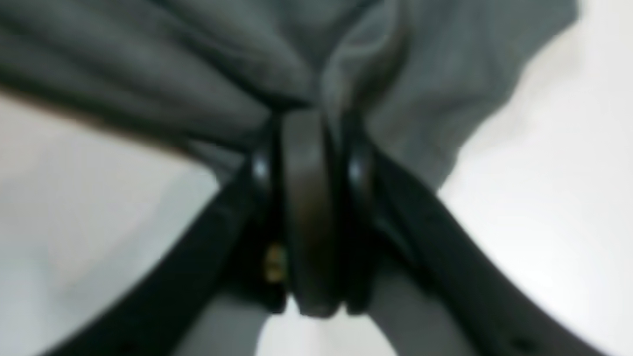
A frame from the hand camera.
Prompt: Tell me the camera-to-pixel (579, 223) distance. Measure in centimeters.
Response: 13

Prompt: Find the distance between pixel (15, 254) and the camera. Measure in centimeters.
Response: 13

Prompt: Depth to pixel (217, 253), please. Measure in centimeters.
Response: 8

